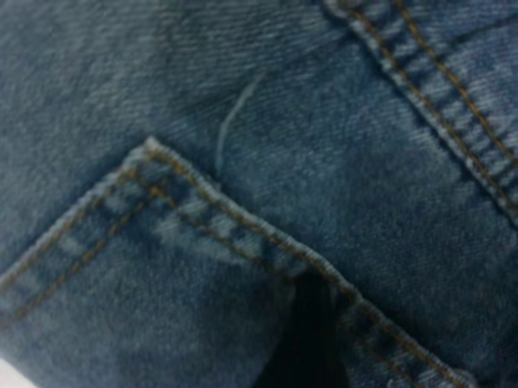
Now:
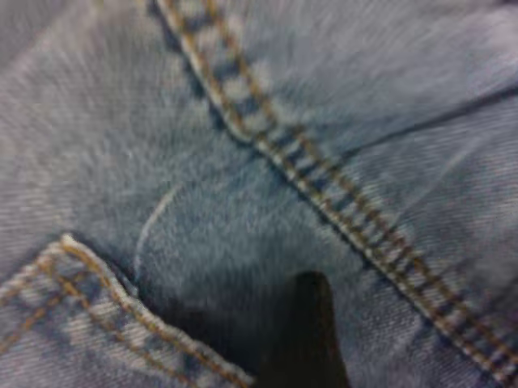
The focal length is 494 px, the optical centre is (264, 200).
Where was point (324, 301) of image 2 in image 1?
on the gripper
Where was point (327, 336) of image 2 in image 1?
on the gripper
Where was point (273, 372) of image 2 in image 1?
on the gripper
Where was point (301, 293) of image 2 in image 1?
on the gripper
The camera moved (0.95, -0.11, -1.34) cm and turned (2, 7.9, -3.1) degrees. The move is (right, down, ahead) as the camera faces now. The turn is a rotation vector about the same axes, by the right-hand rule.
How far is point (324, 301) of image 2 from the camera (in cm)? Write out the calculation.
Match in image 1: it moves with the camera, so can't triangulate
Depth ≈ 10.9 cm
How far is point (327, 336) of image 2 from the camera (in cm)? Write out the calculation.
Match in image 1: it moves with the camera, so can't triangulate
Depth ≈ 9.5 cm
